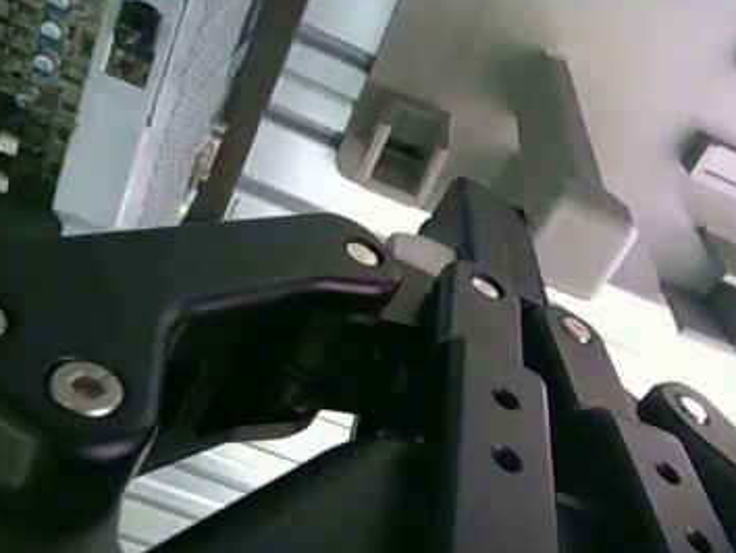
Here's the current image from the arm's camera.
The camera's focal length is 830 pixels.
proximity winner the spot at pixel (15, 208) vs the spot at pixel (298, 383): The spot at pixel (298, 383)
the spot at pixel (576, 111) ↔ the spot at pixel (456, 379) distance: 8.7 inches
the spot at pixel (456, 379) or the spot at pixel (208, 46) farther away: The spot at pixel (208, 46)
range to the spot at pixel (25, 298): 3.3 inches
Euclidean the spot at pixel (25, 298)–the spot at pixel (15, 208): 12.8 inches
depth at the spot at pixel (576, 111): 11.6 inches
